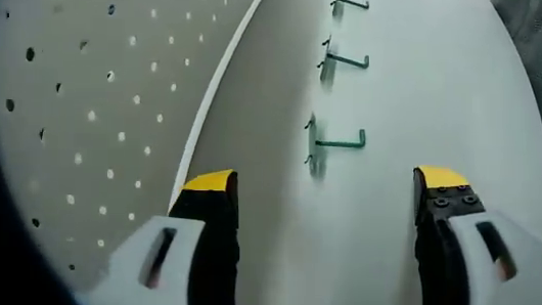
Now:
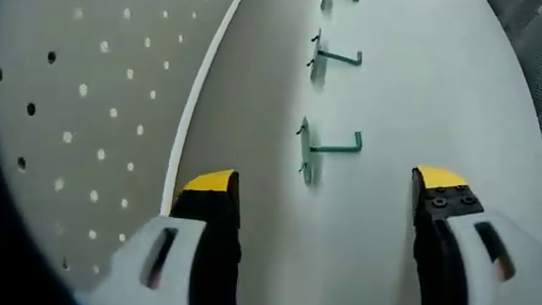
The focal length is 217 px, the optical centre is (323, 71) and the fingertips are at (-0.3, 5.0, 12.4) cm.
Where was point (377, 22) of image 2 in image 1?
[386, 28]
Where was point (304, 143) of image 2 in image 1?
[311, 137]
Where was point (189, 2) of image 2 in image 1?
[209, 5]
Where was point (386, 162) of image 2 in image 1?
[388, 159]
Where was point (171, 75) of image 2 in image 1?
[191, 71]
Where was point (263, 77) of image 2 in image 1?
[276, 77]
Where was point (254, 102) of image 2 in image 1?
[266, 101]
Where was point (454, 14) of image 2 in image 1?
[461, 21]
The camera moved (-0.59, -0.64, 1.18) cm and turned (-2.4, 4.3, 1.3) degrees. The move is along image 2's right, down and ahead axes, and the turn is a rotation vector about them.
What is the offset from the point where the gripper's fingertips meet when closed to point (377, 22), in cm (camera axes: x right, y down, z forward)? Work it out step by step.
In image 1: (386, 28)
Lens distortion: small
With the camera's turn undone = (386, 28) rotated by (2.4, -4.3, -1.3) degrees = (368, 18)
Parallax in x = 368 - 377 = -9 px, too small to triangulate
Estimated depth ~ 21.6 cm
Right of the camera ~ 5.6 cm
Down from the camera ~ -5.1 cm
Offset = (right, down, depth) - fingertips = (5.6, -5.1, 21.6) - (-0.3, 5.0, 12.4) = (5.9, -10.1, 9.2) cm
If I closed now, would that point be between the fingertips? no
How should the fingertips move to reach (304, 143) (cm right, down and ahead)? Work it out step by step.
In image 1: (311, 137)
Lens distortion: small
With the camera's turn undone = (311, 137) rotated by (2.4, -4.3, -1.3) degrees = (296, 128)
Parallax in y = 128 - 143 = -15 px
Pixels from centre = 128 - 71 = 57 px
Depth = (focal length * move down - pixels from centre * move ahead) / parallax = (217 * (-0.64) - 57 * 1.18) / (-15) = (-138.88 - 67.26) / (-15) = -206.14 / (-15) = 13.7 cm
Right of the camera ~ -1.2 cm
Down from the camera ~ 4.7 cm
Offset = (right, down, depth) - fingertips = (-1.2, 4.7, 13.7) - (-0.3, 5.0, 12.4) = (-0.9, -0.3, 1.3) cm
If I closed now, would that point be between the fingertips? maybe
